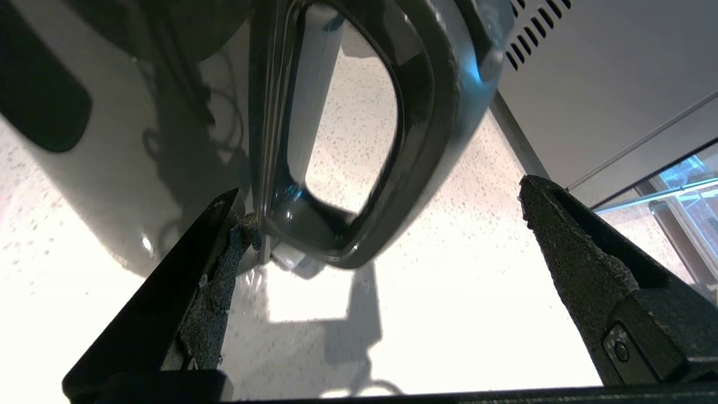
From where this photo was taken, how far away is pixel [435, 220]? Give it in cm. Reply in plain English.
From the viewpoint of this photo, pixel [435, 220] is 28.4cm away.

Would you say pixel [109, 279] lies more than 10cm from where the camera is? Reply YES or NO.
YES

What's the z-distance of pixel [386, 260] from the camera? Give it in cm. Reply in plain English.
Pixel [386, 260] sits 25.5cm from the camera.

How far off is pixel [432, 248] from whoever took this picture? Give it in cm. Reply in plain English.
The depth of pixel [432, 248] is 27.2cm.

